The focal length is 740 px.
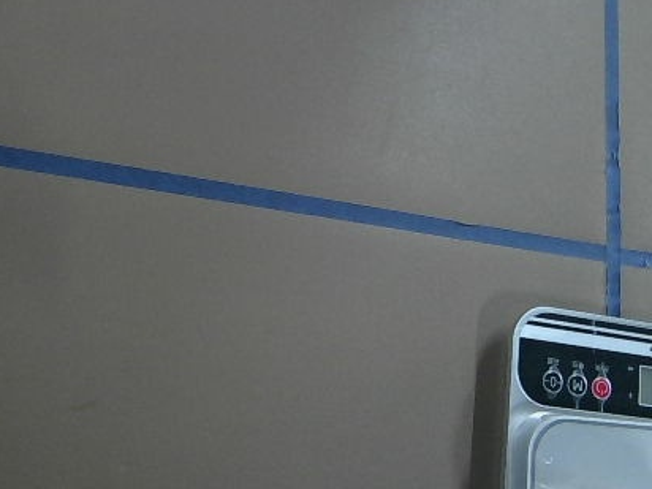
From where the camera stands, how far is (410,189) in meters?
0.396

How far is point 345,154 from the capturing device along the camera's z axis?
15.29 inches

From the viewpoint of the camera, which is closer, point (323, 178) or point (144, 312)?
point (144, 312)

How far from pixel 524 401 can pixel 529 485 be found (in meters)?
0.043

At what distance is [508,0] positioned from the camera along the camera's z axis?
437 mm

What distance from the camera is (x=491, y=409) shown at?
1.268 ft

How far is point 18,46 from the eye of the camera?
0.348 metres

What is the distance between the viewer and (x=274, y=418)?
0.352 meters

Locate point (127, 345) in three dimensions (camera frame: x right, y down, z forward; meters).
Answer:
(-0.091, 0.047, 0.338)

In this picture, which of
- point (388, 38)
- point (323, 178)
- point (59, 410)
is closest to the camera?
point (59, 410)

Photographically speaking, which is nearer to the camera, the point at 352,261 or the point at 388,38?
the point at 352,261

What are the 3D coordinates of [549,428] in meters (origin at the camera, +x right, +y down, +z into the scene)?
(0.110, 0.091, 0.363)

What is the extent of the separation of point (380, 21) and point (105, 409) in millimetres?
249

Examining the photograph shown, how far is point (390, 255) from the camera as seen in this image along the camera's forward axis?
1.264 feet

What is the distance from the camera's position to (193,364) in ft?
1.133

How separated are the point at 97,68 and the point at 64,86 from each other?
0.71 inches

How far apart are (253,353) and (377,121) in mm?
141

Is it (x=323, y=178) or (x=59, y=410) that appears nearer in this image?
(x=59, y=410)

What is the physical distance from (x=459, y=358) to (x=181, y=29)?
8.74 inches

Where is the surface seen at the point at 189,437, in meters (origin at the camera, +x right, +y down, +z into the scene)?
(-0.063, 0.089, 0.339)

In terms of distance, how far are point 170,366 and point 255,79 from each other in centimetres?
15.1

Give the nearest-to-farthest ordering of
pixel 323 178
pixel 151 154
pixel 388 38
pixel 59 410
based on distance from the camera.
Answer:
pixel 59 410
pixel 151 154
pixel 323 178
pixel 388 38

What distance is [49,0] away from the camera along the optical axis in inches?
14.04
